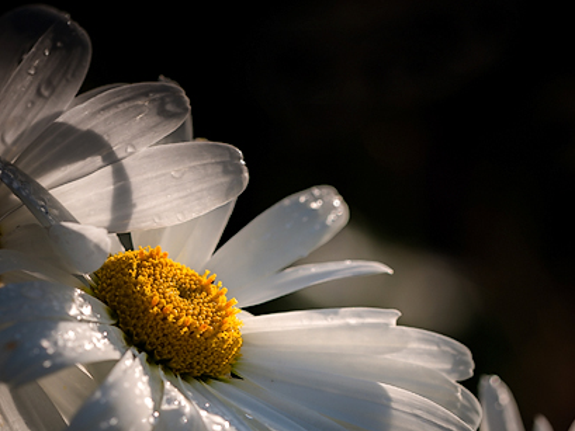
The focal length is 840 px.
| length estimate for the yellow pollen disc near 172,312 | 20 mm |
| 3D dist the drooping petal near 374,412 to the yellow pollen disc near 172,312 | 27 mm |
